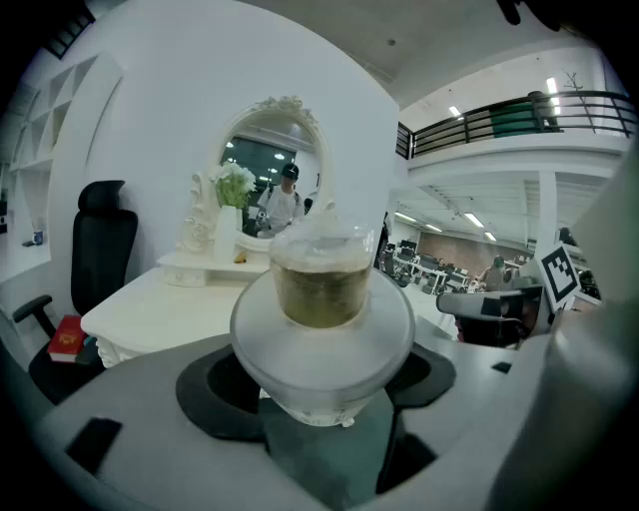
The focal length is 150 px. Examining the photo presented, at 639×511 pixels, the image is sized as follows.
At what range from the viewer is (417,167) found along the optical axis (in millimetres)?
2421

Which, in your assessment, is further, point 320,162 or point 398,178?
point 398,178

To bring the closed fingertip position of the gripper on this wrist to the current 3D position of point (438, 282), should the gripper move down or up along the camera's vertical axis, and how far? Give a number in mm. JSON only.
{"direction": "down", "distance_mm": 881}

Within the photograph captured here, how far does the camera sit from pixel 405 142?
2468mm

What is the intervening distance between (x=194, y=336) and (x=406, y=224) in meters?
5.342

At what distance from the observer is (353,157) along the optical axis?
68.8 cm

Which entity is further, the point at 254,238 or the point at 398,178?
the point at 398,178

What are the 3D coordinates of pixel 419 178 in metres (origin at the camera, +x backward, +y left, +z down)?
(-2.442, -1.937, -1.501)

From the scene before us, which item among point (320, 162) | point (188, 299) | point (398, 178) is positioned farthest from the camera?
point (398, 178)

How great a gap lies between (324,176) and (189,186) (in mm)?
574

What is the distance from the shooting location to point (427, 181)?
239.4 cm

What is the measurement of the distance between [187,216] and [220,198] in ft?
0.613

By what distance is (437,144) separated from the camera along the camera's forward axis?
6.711 ft

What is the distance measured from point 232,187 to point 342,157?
0.530 meters

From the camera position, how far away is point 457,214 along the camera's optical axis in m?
3.341

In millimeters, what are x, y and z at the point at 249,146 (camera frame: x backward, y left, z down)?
(-541, 313, -478)

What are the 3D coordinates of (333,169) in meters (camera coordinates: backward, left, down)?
(-0.646, -0.063, -0.401)

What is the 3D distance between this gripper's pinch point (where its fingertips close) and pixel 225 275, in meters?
0.603

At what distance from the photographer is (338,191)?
0.695m

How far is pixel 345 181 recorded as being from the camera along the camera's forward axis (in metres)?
0.700

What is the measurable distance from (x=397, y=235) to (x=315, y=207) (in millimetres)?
4530

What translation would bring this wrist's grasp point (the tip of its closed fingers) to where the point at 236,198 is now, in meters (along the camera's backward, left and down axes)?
(-0.358, 0.302, -0.252)

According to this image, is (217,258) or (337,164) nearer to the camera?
(217,258)

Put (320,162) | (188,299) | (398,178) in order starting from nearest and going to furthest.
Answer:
(188,299), (320,162), (398,178)

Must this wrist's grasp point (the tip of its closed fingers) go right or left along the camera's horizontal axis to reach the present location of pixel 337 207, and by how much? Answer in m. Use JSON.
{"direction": "right", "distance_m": 0.077}

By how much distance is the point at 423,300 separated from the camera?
10.156 ft

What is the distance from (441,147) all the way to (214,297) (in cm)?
372.7
